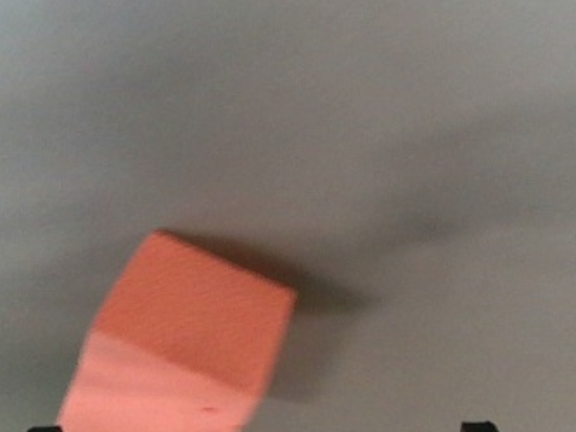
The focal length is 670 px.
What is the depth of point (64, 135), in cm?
24.4
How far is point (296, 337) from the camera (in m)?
0.273
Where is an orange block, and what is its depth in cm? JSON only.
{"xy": [179, 353], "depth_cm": 21.4}
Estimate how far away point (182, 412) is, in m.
0.217
